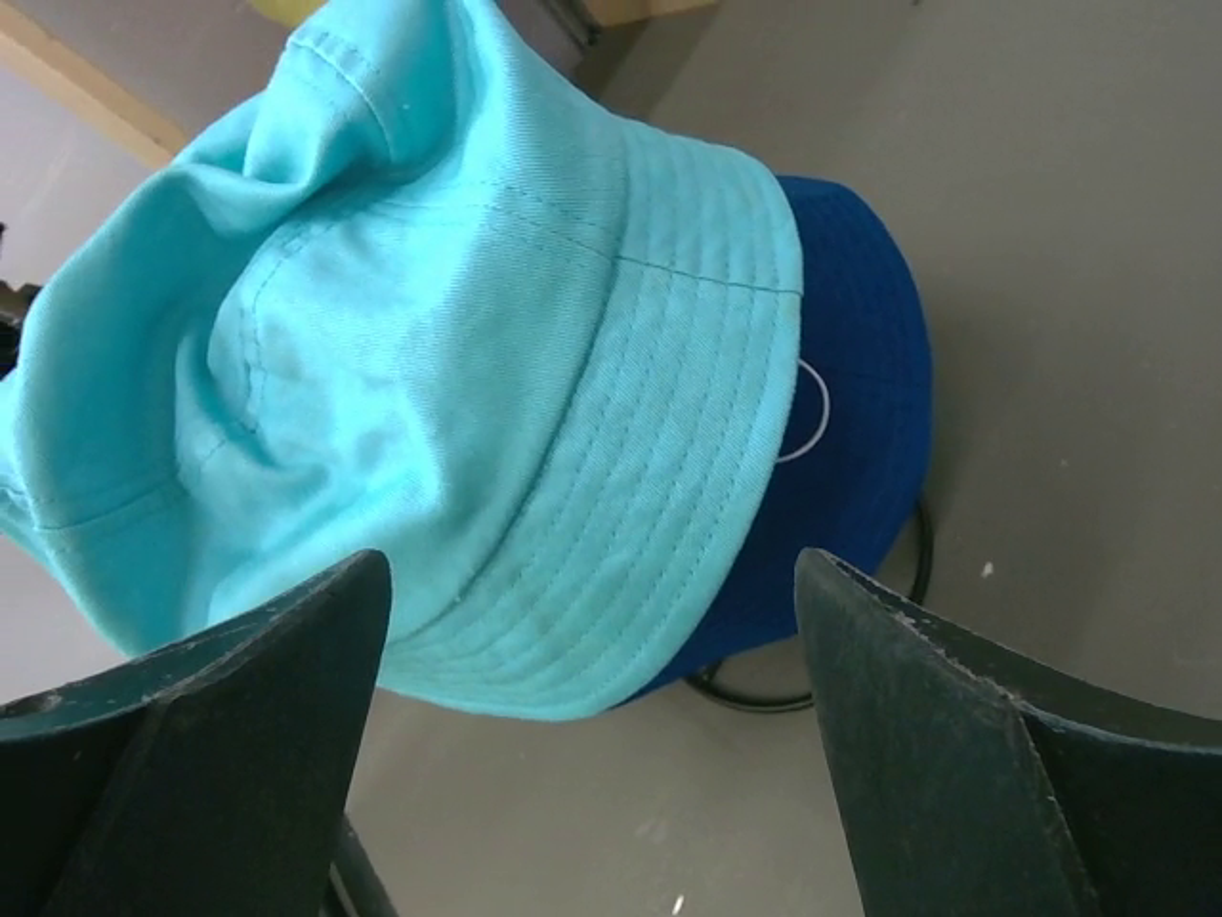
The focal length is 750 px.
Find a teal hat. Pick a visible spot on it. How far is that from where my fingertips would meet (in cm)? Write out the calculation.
Where the fingertips would meet: pixel (592, 566), depth ~ 14.9 cm
Teal hat: pixel (440, 363), depth ~ 16.5 cm
Forward = object depth - fingertip depth = 16.5 - 14.9 = 1.6 cm
Right of the fingertips ~ -3.4 cm
Down from the fingertips ~ -4.2 cm
Straight-line distance = sqrt(forward**2 + right**2 + down**2) = sqrt(1.6**2 + (-3.4)**2 + (-4.2)**2) = 5.6 cm
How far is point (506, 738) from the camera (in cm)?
40.9
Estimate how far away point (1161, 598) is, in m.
0.253
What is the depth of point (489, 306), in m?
0.165
